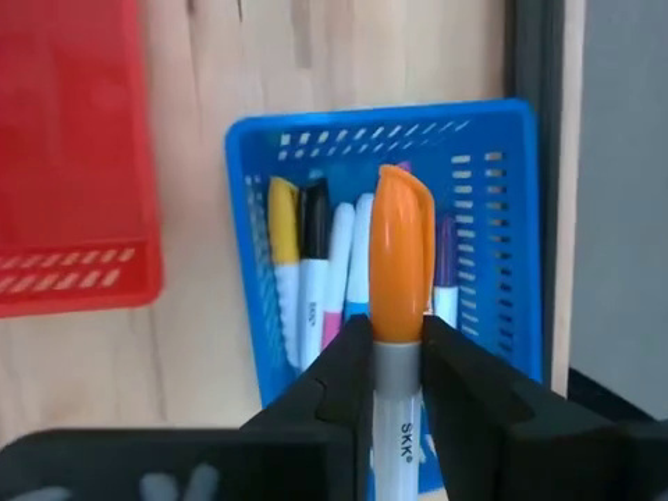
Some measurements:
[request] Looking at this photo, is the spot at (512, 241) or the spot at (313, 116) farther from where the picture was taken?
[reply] The spot at (512, 241) lies farther out.
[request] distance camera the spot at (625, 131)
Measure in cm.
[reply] 119.9 cm or so.
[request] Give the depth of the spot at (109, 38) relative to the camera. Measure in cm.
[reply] The depth is 18.8 cm.
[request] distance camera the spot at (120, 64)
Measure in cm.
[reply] The spot at (120, 64) sits about 19.0 cm away.
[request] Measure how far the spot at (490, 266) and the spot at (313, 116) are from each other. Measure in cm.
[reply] approx 10.5 cm
